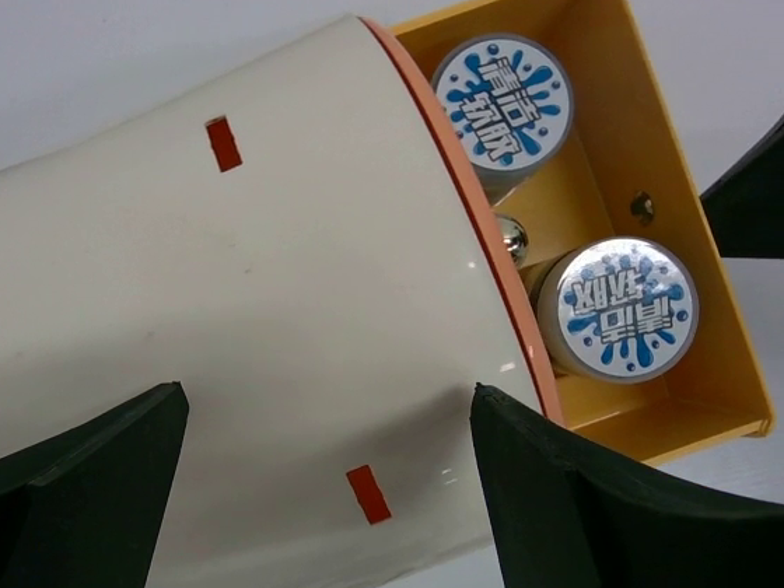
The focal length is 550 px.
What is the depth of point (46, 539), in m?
0.082
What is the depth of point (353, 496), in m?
0.160
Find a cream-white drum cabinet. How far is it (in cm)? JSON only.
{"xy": [177, 315], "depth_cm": 15.4}
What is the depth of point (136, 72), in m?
0.403
